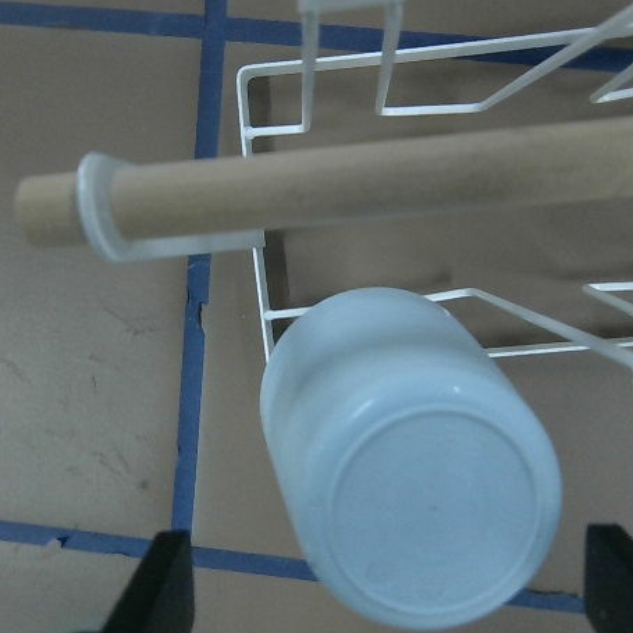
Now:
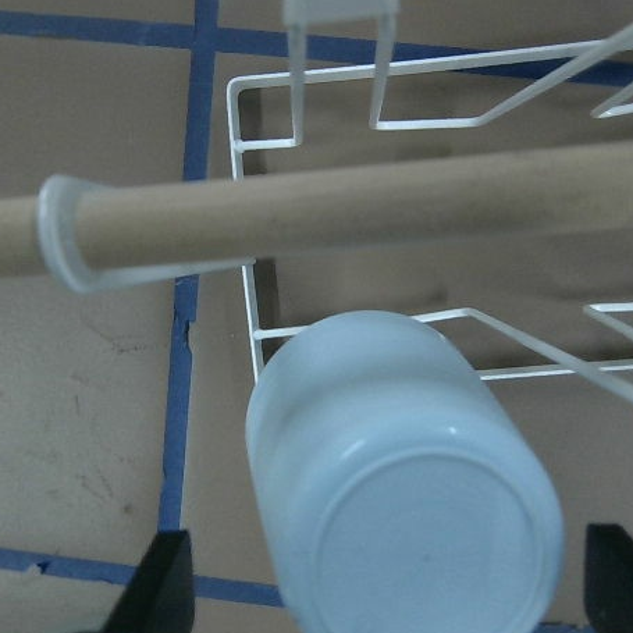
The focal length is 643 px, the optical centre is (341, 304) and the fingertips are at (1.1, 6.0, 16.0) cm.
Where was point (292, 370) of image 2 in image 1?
[305, 341]
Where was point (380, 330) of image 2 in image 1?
[387, 303]
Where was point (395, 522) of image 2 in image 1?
[404, 474]
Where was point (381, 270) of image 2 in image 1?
[387, 253]
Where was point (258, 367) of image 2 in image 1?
[268, 347]
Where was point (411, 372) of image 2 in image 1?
[417, 339]
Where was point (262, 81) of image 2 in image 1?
[271, 69]
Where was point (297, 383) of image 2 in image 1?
[309, 352]
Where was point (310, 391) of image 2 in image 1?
[323, 359]
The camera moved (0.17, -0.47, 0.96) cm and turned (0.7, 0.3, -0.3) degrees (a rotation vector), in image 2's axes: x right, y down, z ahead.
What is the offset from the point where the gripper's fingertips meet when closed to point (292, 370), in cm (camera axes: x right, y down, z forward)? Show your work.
Same point in image 1: (305, 341)
Lens distortion: small
Corrected for the turn = (305, 341) rotated by (-0.7, -0.3, 0.3) degrees = (301, 349)
Disparity in y = 349 - 370 = -21 px
Pixels from centre = 349 - 304 = 45 px
Depth = (focal length × move down - pixels from centre × move ahead) / disparity = (643 × (-0.47) - 45 × 0.96) / (-21) = (-302.21 - 43.2) / (-21) = -345.41 / (-21) = 16.4 cm
Right of the camera = (x - centre x) × depth / focal length = (292 - 341) × 16.4 / 643 = -1.2 cm
Down from the camera = (y - centre y) × depth / focal length = (370 - 304) × 16.4 / 643 = 1.7 cm
From the fingertips = (right, down, depth) - fingertips = (-1.2, 1.7, 16.4) - (1.1, 6.0, 16.0) = (-2.3, -4.3, 0.4) cm
Between the fingers? no
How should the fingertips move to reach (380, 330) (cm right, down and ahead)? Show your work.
Same point in image 1: (387, 303)
Lens distortion: small
Corrected for the turn = (387, 303) rotated by (-0.7, -0.3, 0.3) degrees = (384, 311)
Disparity in y = 311 - 330 = -19 px
Pixels from centre = 311 - 304 = 7 px
Depth = (focal length × move down - pixels from centre × move ahead) / disparity = (643 × (-0.47) - 7 × 0.96) / (-19) = (-302.21 - 6.72) / (-19) = -308.93 / (-19) = 16.3 cm
Right of the camera = (x - centre x) × depth / focal length = (380 - 341) × 16.3 / 643 = 1.0 cm
Down from the camera = (y - centre y) × depth / focal length = (330 - 304) × 16.3 / 643 = 0.7 cm
From the fingertips = (right, down, depth) - fingertips = (1.0, 0.7, 16.3) - (1.1, 6.0, 16.0) = (-0.1, -5.3, 0.3) cm
Between the fingers? no
